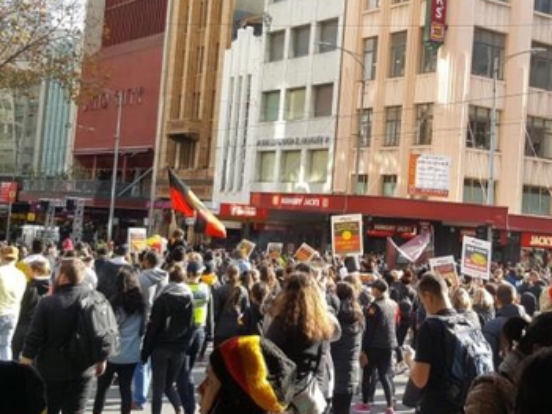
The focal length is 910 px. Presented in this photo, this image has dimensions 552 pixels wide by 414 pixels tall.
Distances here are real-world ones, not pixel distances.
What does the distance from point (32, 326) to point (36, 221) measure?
65.0 metres

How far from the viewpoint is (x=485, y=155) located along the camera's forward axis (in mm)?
43493

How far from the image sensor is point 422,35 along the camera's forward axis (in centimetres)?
4412

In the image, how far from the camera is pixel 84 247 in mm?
17841

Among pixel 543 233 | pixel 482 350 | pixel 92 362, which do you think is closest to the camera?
pixel 482 350

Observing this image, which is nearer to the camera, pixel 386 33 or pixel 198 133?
pixel 386 33

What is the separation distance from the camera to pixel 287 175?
51999 millimetres

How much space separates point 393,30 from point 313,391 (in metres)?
41.0

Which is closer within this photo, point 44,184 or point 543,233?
point 543,233

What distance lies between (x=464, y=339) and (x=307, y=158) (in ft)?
146

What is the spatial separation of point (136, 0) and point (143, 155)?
1224 centimetres

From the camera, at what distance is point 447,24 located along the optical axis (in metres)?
43.0

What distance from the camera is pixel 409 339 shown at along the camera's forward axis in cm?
1669

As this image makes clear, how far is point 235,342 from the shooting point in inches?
124

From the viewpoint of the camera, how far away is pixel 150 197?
59853 mm

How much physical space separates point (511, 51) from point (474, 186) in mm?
7071

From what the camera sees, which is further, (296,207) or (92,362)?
(296,207)

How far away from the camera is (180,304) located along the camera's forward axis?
379 inches

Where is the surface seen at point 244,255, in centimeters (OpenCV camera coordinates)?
(-57, 91, 1721)

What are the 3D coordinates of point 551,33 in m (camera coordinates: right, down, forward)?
(13.99, -8.79, 44.80)

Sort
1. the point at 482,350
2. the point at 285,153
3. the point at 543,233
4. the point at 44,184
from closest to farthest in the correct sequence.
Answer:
the point at 482,350
the point at 543,233
the point at 285,153
the point at 44,184

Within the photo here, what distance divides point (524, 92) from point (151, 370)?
37.0 metres

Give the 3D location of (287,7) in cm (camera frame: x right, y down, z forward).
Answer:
(65, -1175, 5311)
